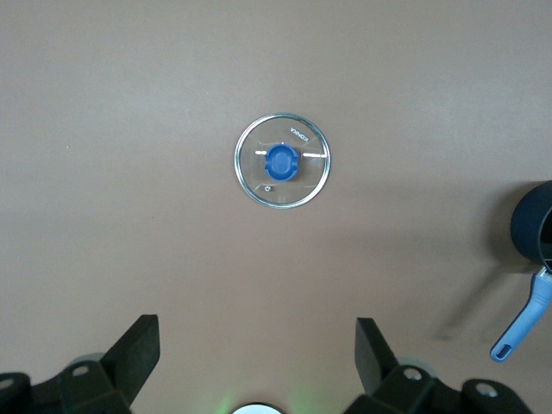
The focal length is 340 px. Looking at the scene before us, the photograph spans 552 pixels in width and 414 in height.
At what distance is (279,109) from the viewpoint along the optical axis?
0.596 m

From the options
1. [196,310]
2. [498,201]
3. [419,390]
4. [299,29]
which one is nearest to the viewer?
[419,390]

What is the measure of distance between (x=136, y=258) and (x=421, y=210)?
55.8 centimetres

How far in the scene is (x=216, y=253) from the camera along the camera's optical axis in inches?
25.77

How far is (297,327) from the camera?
677 millimetres

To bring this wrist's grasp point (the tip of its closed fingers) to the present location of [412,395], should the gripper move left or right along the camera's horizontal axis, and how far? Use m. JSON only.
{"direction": "right", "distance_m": 0.049}

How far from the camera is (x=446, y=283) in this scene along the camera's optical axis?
0.644m

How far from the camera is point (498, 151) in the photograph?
1.940 ft

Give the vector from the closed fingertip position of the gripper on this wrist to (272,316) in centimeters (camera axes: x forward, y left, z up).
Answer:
(51.1, 0.3, -15.3)

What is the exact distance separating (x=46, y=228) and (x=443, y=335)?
2.701ft

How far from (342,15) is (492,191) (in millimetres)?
410

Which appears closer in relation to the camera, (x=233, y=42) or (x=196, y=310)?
(x=233, y=42)

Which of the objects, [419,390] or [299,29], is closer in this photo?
[419,390]

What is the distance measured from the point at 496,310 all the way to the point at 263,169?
53.1 cm

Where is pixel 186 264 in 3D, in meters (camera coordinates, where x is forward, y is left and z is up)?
(0.662, 0.182, -0.106)

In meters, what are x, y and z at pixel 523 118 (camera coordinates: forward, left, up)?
(0.579, -0.427, 0.161)

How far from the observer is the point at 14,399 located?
9.2 centimetres

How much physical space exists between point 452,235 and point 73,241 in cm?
73.8

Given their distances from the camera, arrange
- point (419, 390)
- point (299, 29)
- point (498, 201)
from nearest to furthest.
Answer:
1. point (419, 390)
2. point (299, 29)
3. point (498, 201)

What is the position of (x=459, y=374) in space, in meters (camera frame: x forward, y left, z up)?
(0.681, -0.371, -0.337)

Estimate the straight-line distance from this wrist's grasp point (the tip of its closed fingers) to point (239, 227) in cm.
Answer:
48.3

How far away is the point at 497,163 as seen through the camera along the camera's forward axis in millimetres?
595

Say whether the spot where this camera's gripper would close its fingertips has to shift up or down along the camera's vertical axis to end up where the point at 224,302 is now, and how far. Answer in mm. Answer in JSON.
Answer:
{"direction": "down", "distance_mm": 123}

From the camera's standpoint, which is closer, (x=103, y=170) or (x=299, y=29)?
(x=299, y=29)

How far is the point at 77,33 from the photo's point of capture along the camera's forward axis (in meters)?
0.586

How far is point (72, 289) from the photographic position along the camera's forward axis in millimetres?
685

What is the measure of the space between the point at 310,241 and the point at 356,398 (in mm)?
556
